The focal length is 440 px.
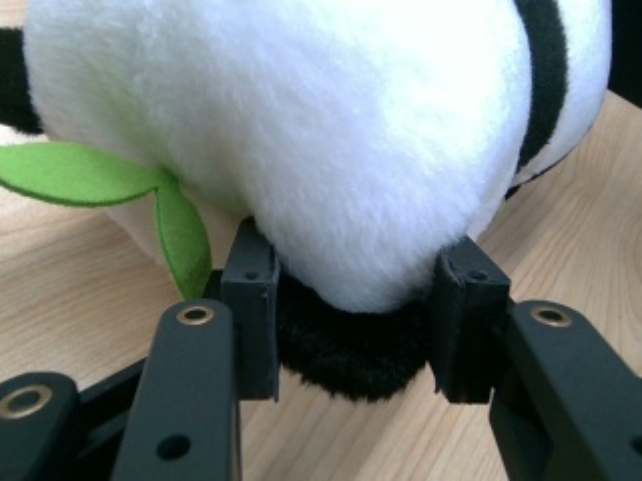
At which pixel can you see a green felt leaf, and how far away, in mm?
(77, 175), 91 mm

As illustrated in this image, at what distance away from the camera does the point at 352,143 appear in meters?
0.080

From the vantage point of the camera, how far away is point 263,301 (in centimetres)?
7.6

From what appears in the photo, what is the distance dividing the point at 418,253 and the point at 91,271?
12.3 cm

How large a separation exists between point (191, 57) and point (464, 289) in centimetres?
7.3

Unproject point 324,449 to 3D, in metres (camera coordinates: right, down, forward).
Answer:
(0.001, 0.069, 0.142)

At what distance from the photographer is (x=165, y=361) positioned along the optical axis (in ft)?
0.196

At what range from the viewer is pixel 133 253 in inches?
6.48

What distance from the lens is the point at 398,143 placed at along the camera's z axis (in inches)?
3.20

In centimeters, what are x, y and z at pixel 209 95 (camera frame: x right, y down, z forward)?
(-2.5, -3.2, 9.5)

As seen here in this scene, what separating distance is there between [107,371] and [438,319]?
107 millimetres

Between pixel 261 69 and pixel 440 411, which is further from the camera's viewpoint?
pixel 440 411

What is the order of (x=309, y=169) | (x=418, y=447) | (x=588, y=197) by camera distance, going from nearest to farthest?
(x=309, y=169) < (x=418, y=447) < (x=588, y=197)

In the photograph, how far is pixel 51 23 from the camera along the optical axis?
88mm

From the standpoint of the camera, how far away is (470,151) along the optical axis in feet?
0.279

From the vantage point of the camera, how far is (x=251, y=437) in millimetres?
137

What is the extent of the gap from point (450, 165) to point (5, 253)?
0.152 m

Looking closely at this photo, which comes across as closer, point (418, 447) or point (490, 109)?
point (490, 109)
